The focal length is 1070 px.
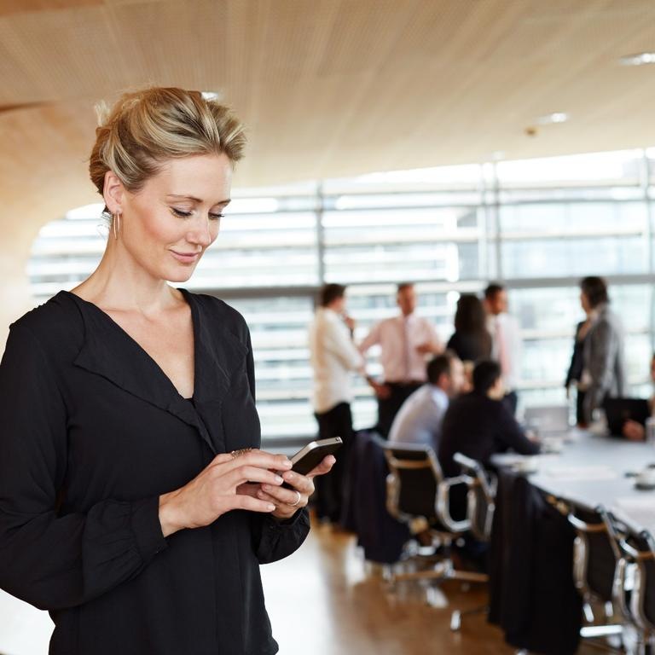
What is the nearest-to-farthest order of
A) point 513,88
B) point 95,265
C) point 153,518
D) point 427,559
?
point 153,518 < point 513,88 < point 427,559 < point 95,265

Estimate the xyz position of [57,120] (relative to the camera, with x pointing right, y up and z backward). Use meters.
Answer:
(-1.33, 1.02, -5.28)

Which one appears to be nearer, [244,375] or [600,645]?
[244,375]

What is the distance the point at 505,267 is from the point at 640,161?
5.77 feet

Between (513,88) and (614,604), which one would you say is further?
(513,88)

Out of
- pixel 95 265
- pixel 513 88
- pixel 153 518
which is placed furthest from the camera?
pixel 95 265

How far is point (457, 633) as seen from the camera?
216 inches

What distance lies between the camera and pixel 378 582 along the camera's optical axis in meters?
6.77

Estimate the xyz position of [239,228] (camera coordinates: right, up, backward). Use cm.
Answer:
(-90, 100, -1086)

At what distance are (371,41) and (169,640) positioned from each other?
3.33 m

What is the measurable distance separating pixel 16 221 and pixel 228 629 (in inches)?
238

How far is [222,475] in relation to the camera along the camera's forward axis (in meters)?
1.42

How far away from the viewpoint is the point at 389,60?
4855mm

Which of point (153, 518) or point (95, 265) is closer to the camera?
point (153, 518)

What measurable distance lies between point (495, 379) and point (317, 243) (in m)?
4.90

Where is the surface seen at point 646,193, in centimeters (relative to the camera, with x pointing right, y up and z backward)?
(330, 139, -1107)

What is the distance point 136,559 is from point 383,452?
5.65 metres

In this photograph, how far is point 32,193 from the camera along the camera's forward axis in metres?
7.01

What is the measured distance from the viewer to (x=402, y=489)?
21.1 feet

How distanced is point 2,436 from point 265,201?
9.56 m

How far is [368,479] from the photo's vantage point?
23.0 ft

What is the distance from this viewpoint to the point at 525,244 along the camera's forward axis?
11.1m

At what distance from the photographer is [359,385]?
430 inches
